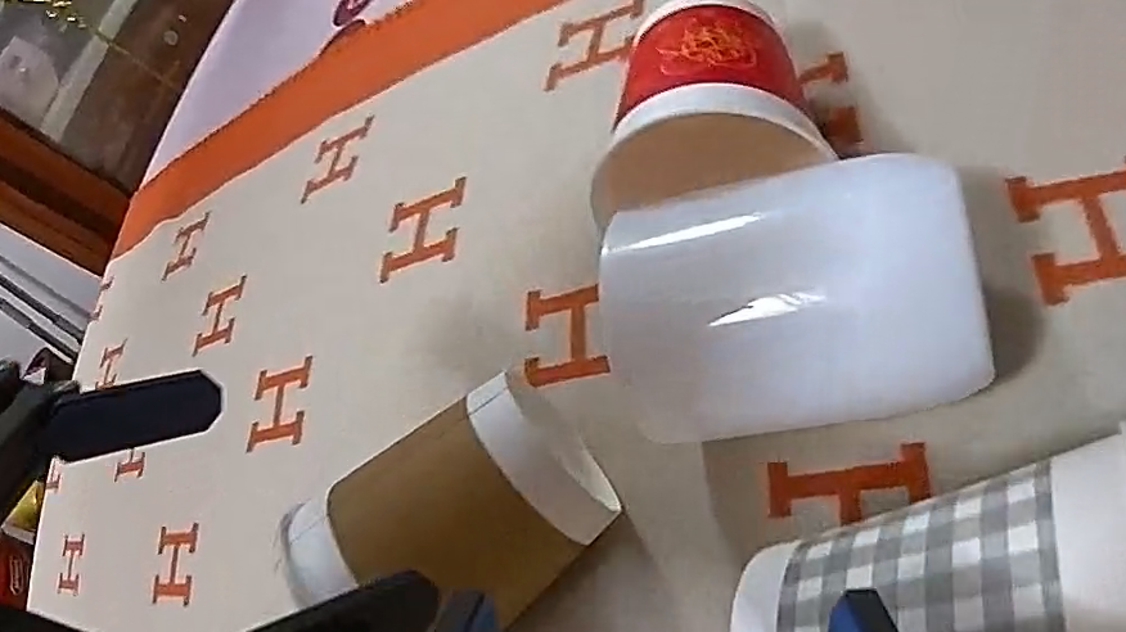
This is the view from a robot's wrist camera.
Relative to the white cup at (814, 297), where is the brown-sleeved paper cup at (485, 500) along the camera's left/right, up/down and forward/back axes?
left: 7.9 cm, down: 4.9 cm and forward: 2.4 cm

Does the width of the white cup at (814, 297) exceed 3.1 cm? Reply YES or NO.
YES

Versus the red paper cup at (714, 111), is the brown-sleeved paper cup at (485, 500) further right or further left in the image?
left

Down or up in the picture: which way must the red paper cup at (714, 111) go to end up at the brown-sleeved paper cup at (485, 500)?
down

